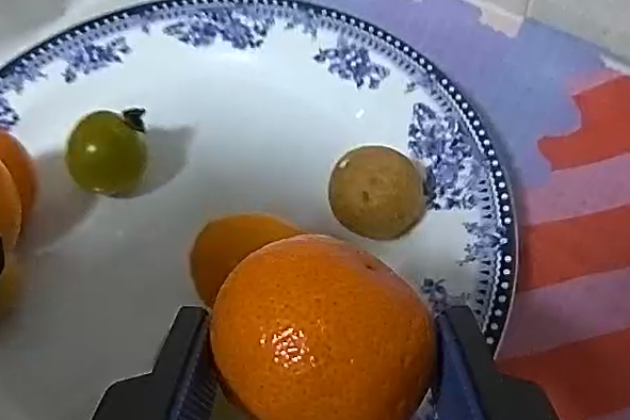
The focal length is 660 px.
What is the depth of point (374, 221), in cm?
18.8
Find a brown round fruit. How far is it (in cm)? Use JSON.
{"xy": [377, 189], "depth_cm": 18.8}
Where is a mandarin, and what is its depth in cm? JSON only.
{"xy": [323, 356], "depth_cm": 10.0}
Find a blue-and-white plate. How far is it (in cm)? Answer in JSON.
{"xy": [464, 140], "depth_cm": 20.9}
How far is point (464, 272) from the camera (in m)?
0.179
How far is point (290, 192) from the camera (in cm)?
21.0
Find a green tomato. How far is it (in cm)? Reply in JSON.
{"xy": [107, 150], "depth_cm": 20.5}
